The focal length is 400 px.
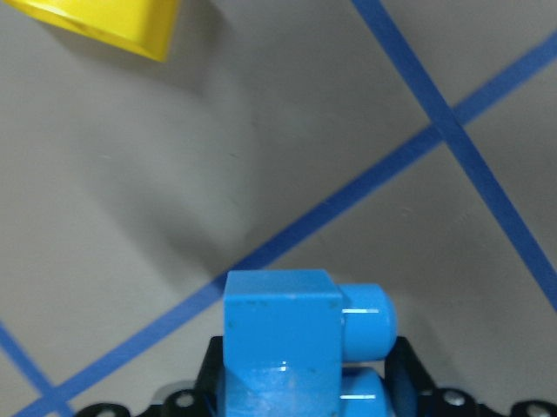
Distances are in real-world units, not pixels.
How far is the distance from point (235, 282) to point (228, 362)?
2.5cm

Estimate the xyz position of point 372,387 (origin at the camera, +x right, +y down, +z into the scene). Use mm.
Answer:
(28, 54, 123)

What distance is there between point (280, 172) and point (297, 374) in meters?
0.091

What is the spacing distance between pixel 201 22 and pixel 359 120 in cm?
8.1

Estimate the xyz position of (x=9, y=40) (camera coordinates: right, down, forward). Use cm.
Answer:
(-12.1, -7.6, 17.8)

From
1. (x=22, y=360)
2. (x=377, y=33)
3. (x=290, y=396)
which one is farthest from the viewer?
(x=22, y=360)

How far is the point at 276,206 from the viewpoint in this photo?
187mm

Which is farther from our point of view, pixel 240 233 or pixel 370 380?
pixel 240 233

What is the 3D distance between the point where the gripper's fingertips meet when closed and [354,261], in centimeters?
5.0

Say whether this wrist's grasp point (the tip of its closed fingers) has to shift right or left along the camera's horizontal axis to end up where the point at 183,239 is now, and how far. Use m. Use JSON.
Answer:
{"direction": "left", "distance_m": 0.059}

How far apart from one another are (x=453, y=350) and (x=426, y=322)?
0.066ft

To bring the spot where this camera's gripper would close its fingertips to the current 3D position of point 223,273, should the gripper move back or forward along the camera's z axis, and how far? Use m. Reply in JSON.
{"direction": "forward", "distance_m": 0.033}

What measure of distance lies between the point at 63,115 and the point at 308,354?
5.93 inches

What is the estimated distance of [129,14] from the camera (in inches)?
5.77

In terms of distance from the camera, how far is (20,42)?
0.178 m

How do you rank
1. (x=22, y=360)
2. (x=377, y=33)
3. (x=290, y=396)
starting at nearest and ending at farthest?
(x=290, y=396) → (x=377, y=33) → (x=22, y=360)

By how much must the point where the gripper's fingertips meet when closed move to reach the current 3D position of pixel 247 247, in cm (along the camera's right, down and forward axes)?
(-2.8, -4.0, 3.1)

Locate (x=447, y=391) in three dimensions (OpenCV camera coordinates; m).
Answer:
(0.045, 0.049, 0.110)

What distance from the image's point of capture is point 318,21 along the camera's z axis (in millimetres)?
174

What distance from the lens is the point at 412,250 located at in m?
0.188

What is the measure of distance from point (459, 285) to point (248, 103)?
0.423 feet

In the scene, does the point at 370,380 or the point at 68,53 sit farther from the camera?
the point at 68,53

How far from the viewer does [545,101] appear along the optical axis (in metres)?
0.177

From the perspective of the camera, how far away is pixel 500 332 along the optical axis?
7.60 inches

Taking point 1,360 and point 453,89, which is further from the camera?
point 1,360

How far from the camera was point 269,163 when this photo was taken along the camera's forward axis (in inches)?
7.26

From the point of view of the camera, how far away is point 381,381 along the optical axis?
0.430 ft
